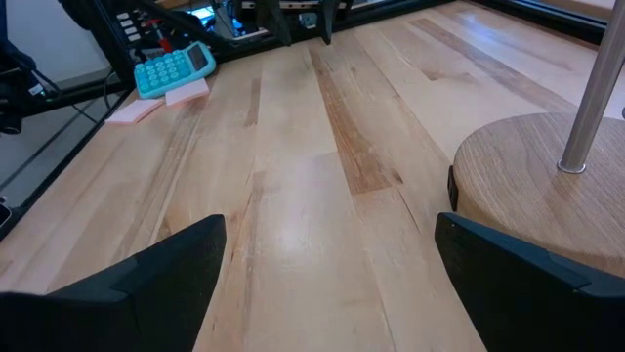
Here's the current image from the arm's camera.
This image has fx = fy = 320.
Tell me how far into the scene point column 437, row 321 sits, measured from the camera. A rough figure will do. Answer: Point column 437, row 321 sits about 186 millimeters away.
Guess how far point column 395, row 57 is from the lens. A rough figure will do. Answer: 503 millimeters or so.
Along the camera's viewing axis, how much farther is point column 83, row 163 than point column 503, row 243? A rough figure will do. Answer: Point column 83, row 163 is farther by 382 millimeters.
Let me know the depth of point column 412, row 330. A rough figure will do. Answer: Roughly 185 millimeters.
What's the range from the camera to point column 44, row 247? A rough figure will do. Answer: Its depth is about 326 millimeters.
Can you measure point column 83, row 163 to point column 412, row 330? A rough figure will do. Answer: ~492 millimeters
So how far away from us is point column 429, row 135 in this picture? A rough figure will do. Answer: Looks like 326 millimeters.
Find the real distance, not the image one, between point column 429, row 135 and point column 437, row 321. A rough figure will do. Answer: About 195 millimeters apart.
